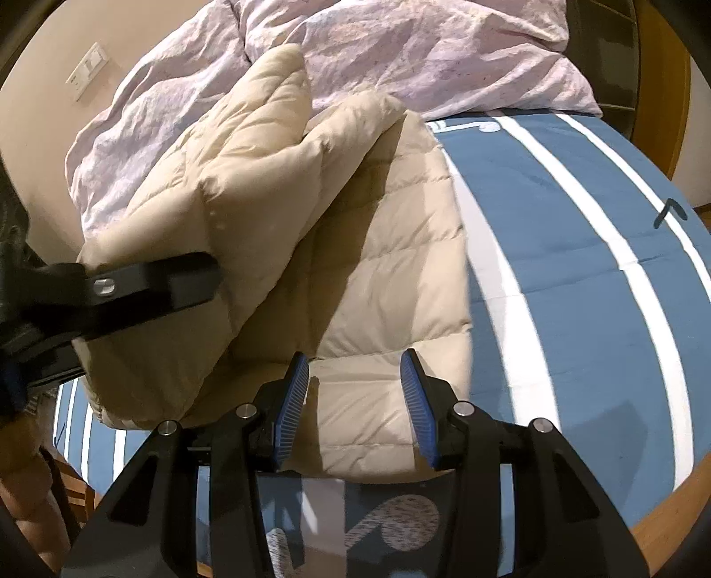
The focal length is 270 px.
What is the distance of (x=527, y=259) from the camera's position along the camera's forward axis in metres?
0.180

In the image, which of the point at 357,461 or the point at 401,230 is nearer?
the point at 357,461

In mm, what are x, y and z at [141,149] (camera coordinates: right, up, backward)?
(-426, 277, -363)

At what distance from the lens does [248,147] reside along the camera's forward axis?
0.100 m

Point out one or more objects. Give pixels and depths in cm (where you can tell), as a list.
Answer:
- pink duvet [422, 49]
- beige puffer jacket [377, 266]: 13.5 cm
- blue striped sheet [577, 276]: 15.8 cm

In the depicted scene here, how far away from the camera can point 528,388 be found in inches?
5.26

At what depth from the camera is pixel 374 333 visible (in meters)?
0.127

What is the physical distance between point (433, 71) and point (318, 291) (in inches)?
13.82

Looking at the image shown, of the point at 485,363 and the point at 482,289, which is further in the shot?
the point at 482,289

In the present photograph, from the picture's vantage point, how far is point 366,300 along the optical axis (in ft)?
0.435

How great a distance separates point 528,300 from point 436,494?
0.455 feet

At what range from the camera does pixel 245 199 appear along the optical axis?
8.5 centimetres

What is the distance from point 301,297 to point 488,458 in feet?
0.386

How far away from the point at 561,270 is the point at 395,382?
15.9cm

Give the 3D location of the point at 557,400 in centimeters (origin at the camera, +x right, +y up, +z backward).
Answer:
(12.2, -6.8, -12.2)

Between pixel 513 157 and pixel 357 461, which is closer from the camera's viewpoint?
pixel 357 461

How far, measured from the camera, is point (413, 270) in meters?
0.127

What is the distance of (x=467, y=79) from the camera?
0.904 feet
